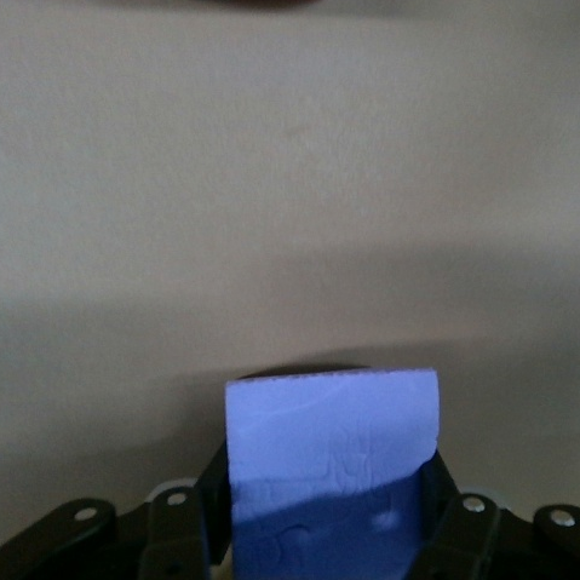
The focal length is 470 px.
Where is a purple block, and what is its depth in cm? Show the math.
Location: (328, 449)
Opposite edges: (229, 474), (417, 474)
Apparent span = 417 − 229 = 188 px
Real span ≈ 5.1 cm
Depth = focal length × real span ÷ apparent span = 470 × 5.1 ÷ 188 = 12.8 cm
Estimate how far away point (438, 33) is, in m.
0.185
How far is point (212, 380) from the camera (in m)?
0.175
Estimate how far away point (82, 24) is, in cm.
15.0
